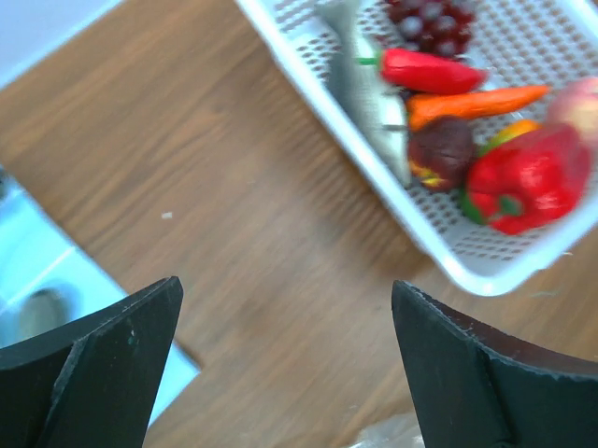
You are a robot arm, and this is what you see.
By my estimate, the surface at (509, 349) is eight centimetres from the camera.
The 3D distance between the surface at (333, 60) and the surface at (323, 29) comes to five centimetres.
Weighing the surface at (99, 433) against the surface at (333, 60) for camera distance, the nearer is the surface at (99, 433).
From the viewpoint of this photo, the surface at (323, 29) is thirty-nine centimetres away.
The range from the camera to the surface at (7, 287) is thirty-two centimetres.
